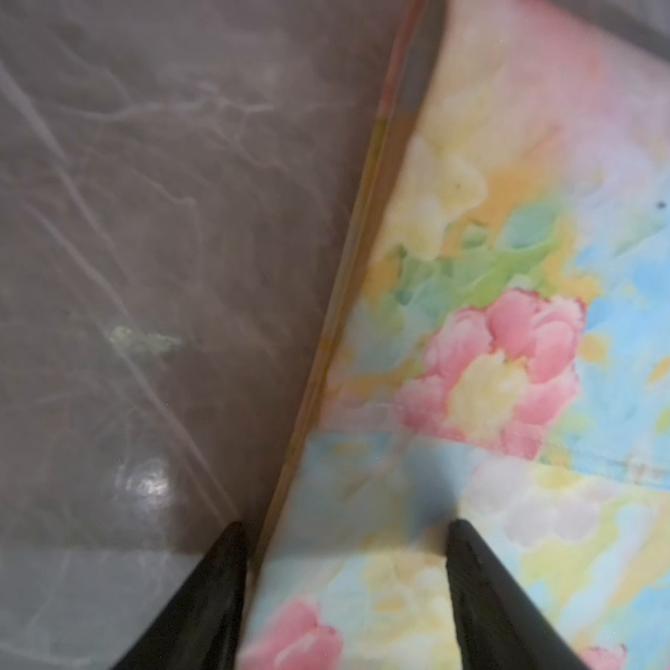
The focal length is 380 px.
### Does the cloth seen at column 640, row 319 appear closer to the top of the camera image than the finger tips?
Yes.

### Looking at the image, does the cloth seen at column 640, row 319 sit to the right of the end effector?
Yes.

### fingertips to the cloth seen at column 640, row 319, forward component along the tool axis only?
1.4 centimeters.

